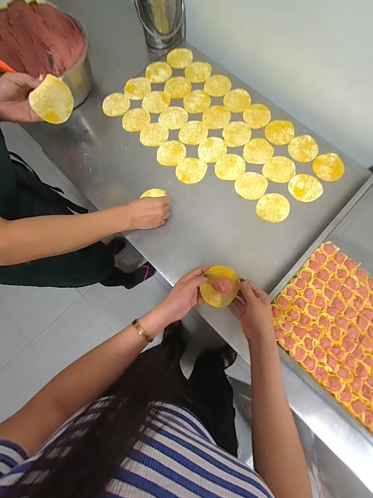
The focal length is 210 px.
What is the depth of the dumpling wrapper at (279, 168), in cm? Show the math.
Endpoints: (262, 169), (295, 169)
Real span ≈ 9.5 cm
Span in the image = 295 - 262 = 33 px
Distance = focal length × real span / span in the image = 210 × 9.5 / 33 = 60.5 cm
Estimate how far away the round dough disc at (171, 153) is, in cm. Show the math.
Endpoints: (156, 153), (186, 153)
Real span ≈ 8.7 cm
Span in the image = 186 - 156 = 30 px
Distance = focal length × real span / span in the image = 210 × 8.7 / 30 = 60.9 cm
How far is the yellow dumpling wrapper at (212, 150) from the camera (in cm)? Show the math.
Endpoints: (197, 150), (227, 150)
Real span ≈ 8.7 cm
Span in the image = 227 - 197 = 30 px
Distance = focal length × real span / span in the image = 210 × 8.7 / 30 = 60.9 cm
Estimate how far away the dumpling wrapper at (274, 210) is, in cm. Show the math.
Endpoints: (255, 208), (290, 208)
Real span ≈ 9.4 cm
Span in the image = 290 - 255 = 35 px
Distance = focal length × real span / span in the image = 210 × 9.4 / 35 = 56.4 cm
